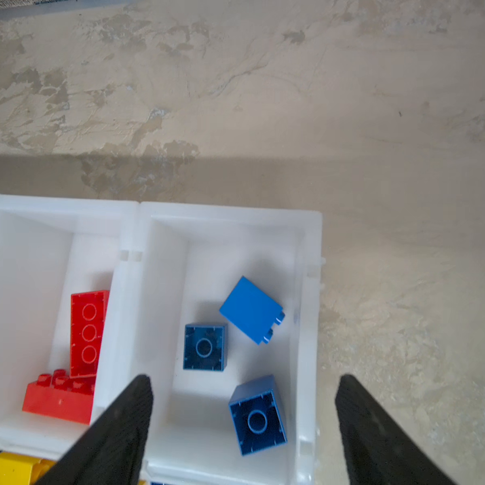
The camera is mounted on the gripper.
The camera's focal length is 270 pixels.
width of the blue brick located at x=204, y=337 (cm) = 3.4
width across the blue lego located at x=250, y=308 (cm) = 3.9
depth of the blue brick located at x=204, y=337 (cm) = 22.1
